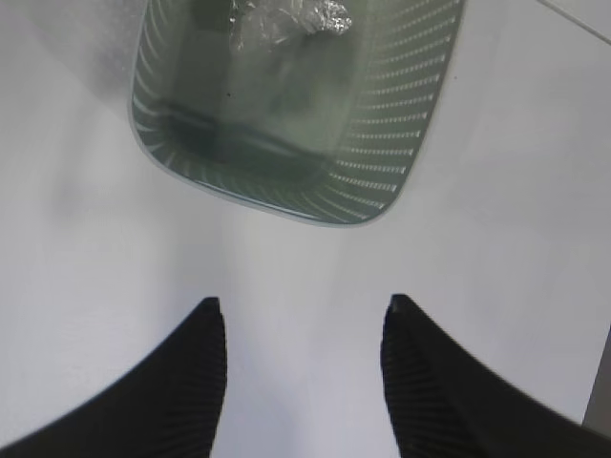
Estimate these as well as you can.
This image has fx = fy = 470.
Estimate the camera's range to the green basket at (382,181).
1) 10.7 in 2) 21.8 in 3) 44.3 in
-> 1
From this vantage point, how far off is pixel (48,191)?
1) 11.2 in 2) 2.9 in 3) 5.7 in
-> 1
Please tell me whether pixel (593,231) or the plastic sheet at (286,18) is farther from the camera.
1) the plastic sheet at (286,18) 2) pixel (593,231)
-> 2
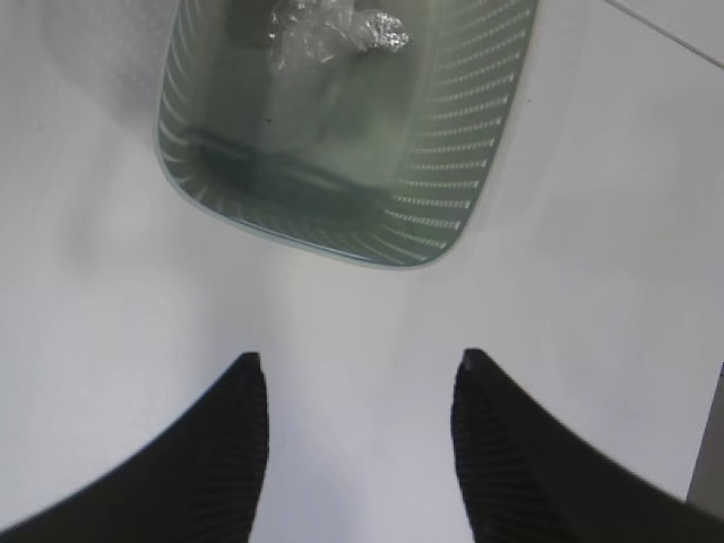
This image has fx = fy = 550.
Estimate the camera's range to the plastic sheet at (327,33).
1) 20.6 in 2) 11.9 in 3) 6.9 in 4) 4.0 in
-> 2
From this vantage point, how far off is pixel (414,482)?
1) 7.8 in 2) 4.2 in 3) 14.4 in
-> 3
